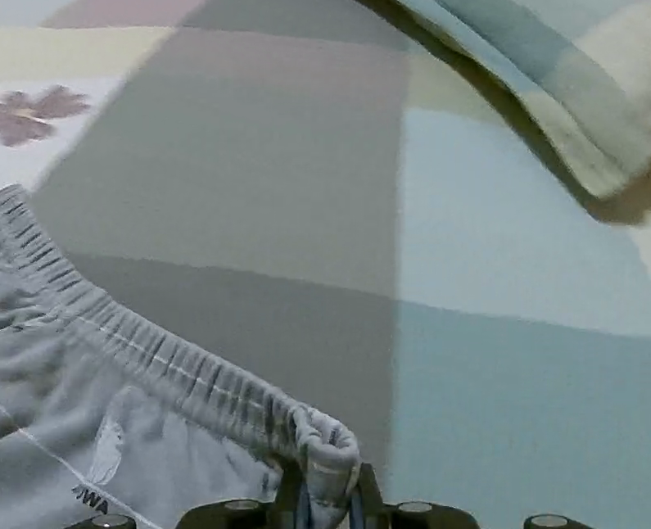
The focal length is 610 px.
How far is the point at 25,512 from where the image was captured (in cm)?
15.9

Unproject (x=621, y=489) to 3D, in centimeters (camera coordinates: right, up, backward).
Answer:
(13.8, -10.1, -24.5)

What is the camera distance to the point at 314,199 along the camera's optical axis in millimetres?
392

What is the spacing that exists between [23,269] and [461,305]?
0.224 metres

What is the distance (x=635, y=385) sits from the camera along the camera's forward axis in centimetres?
29.6

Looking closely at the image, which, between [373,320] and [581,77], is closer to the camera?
[373,320]

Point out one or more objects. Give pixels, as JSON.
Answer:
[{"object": "elastic waistband", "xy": [155, 341]}]

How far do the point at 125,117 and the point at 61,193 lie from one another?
0.107m

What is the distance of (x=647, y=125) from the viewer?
41.3 centimetres

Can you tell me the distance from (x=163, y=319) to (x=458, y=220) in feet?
0.657

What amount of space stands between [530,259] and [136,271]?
237 mm

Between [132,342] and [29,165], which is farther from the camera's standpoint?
[29,165]

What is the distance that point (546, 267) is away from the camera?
0.366m

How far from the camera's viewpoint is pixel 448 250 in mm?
366

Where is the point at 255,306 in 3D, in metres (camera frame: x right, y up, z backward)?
(-0.036, -0.021, -0.312)

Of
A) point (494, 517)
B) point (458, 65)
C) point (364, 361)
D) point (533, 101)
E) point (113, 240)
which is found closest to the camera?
point (494, 517)

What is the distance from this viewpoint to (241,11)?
66.0 centimetres

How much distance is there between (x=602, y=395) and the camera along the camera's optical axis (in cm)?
29.0
